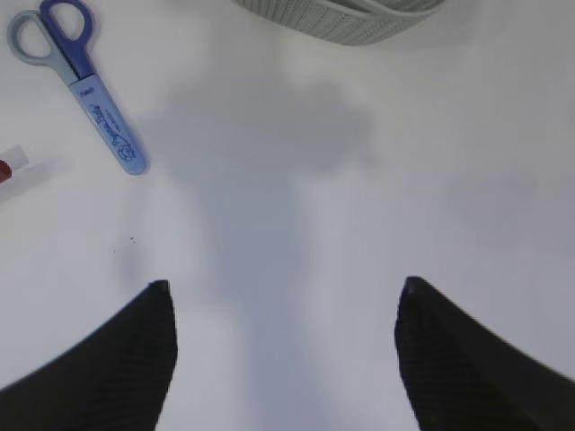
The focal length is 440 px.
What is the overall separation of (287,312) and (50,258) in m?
0.160

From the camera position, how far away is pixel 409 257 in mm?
330

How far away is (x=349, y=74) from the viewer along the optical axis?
1.061 ft

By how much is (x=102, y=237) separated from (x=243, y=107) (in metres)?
0.128

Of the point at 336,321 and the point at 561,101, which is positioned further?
the point at 561,101

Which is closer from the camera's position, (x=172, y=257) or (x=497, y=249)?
(x=172, y=257)

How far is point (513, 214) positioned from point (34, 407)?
1.155ft

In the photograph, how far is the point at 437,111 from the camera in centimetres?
33.5

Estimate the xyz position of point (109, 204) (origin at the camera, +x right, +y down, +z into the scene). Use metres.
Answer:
(-0.119, 0.004, 0.293)

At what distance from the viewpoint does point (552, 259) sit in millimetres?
351

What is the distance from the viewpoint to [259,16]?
1.024 ft

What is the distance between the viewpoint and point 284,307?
0.312 metres

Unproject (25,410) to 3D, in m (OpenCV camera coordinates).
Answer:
(-0.038, 0.031, 0.064)

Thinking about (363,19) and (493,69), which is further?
(493,69)

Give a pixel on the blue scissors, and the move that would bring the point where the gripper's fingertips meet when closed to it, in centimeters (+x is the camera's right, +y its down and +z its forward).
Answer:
(80, 80), offset (-13.2, -10.1, 16.3)

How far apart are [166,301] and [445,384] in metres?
0.065

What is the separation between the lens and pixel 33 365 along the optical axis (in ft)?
0.928

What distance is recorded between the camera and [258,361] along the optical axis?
0.308 meters
